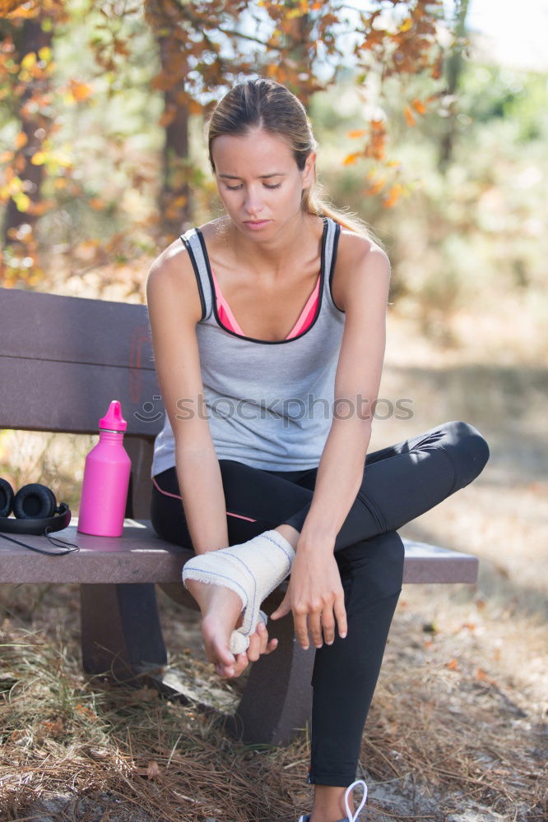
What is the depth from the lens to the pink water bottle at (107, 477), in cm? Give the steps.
Edge pixels: (116, 401), (98, 536)
Real span across the line of sight: about 32.1 cm
Span in the image = sqrt((116 - 98)^2 + (536 - 401)^2) = 136 px
Focal length: about 1780 px
Depth = focal length * real span / span in the image = 1780 * 32.1 / 136 = 420.1 cm
